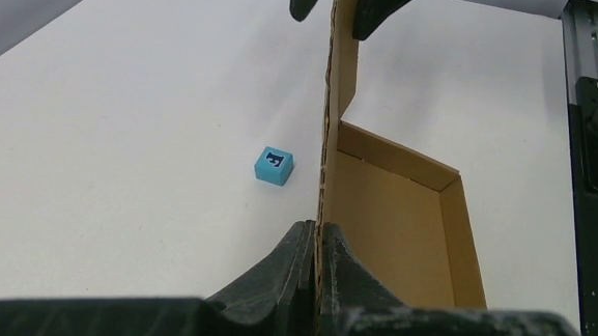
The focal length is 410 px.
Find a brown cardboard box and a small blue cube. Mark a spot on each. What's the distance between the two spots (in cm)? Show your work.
Brown cardboard box: at (396, 201), depth ~ 35.9 cm
Small blue cube: at (274, 165), depth ~ 39.2 cm
Gap in the image plane ~ 11.8 cm
Depth gap = 39.2 - 35.9 = 3.3 cm
Straight-line distance = sqrt(gap in the image plane**2 + depth gap**2) = sqrt(11.8**2 + 3.3**2) = 12.3 cm
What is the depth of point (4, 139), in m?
0.424
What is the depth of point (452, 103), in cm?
49.1
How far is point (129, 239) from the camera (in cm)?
35.7
